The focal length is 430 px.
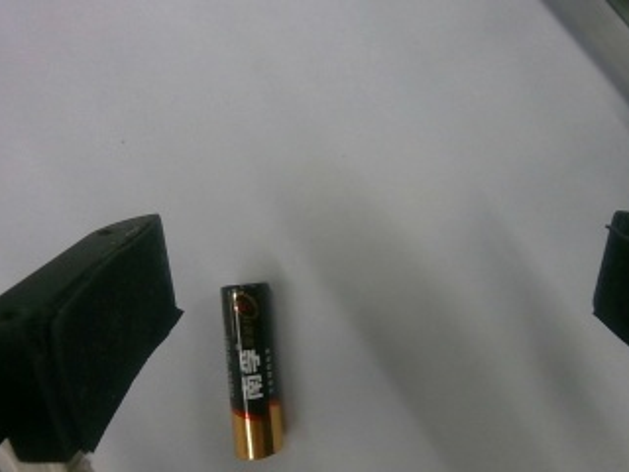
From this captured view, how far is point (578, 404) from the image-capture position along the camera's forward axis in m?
0.118

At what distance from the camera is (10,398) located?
6.0 centimetres

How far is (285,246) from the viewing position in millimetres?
136

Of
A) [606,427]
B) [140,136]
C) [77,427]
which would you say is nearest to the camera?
[77,427]

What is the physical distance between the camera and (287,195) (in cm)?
13.6

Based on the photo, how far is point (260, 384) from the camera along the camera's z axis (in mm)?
121

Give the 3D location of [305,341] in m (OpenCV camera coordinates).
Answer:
(-0.002, 0.033, 0.134)

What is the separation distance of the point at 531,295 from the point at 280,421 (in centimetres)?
8.3

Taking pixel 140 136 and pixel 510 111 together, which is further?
pixel 140 136

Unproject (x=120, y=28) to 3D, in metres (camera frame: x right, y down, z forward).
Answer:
(-0.065, -0.070, 0.149)

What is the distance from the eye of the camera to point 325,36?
0.135m

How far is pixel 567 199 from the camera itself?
12.0cm

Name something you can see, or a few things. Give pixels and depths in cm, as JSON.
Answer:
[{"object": "battery", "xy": [254, 370], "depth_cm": 12.1}]

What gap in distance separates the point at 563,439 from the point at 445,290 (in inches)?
2.17

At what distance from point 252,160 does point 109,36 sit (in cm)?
6.7

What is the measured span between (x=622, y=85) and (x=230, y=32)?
0.122 meters

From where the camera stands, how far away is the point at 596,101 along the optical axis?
0.119 metres
